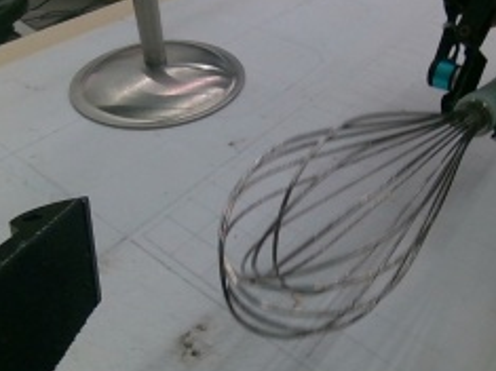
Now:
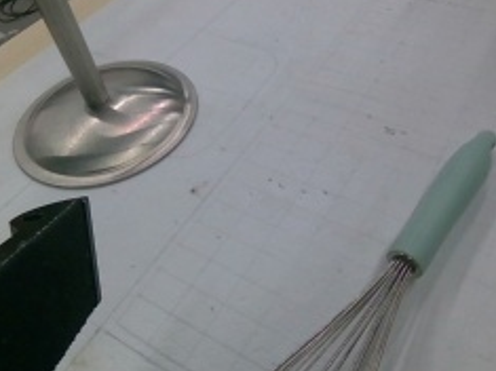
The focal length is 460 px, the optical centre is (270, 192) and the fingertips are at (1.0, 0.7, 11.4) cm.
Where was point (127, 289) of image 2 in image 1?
[158, 210]
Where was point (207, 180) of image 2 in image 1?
[245, 138]
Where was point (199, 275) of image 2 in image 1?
[227, 208]
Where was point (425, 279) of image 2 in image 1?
[441, 230]
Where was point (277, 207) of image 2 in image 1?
[308, 166]
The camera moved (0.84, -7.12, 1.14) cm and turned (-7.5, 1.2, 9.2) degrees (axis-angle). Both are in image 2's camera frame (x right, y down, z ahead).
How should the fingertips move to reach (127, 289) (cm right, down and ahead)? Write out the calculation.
In image 1: (158, 210)
Lens distortion: small
With the camera's turn undone = (158, 210) rotated by (7.5, -1.2, -9.2) degrees = (147, 168)
Disparity in y = 168 - 289 = -121 px
Pixels from centre = 168 - 192 = -24 px
Depth = (focal length × move down - pixels from centre × move ahead) / disparity = (460 × (-7.12) - (-24) × 1.14) / (-121) = (-3275.2 - (-27.36)) / (-121) = -3247.84 / (-121) = 26.8 cm
Right of the camera = (x - centre x) × depth / focal length = (127 - 270) × 26.8 / 460 = -8.3 cm
Down from the camera = (y - centre y) × depth / focal length = (289 - 192) × 26.8 / 460 = 5.7 cm
Offset = (right, down, depth) - fingertips = (-8.3, 5.7, 26.8) - (1.0, 0.7, 11.4) = (-9.3, 5.0, 15.4) cm
Would closing now pinch that exact spot? no
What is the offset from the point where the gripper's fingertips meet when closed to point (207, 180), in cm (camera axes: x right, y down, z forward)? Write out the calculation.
In image 1: (245, 138)
Lens distortion: small
With the camera's turn undone = (245, 138) rotated by (7.5, -1.2, -9.2) degrees = (221, 81)
Disparity in y = 81 - 180 = -99 px
Pixels from centre = 81 - 192 = -111 px
Depth = (focal length × move down - pixels from centre × move ahead) / disparity = (460 × (-7.12) - (-111) × 1.14) / (-99) = (-3275.2 - (-126.54)) / (-99) = -3148.66 / (-99) = 31.8 cm
Right of the camera = (x - centre x) × depth / focal length = (207 - 270) × 31.8 / 460 = -4.4 cm
Down from the camera = (y - centre y) × depth / focal length = (180 - 192) × 31.8 / 460 = -0.8 cm
Offset = (right, down, depth) - fingertips = (-4.4, -0.8, 31.8) - (1.0, 0.7, 11.4) = (-5.4, -1.5, 20.4) cm
Would closing now pinch that exact spot? no
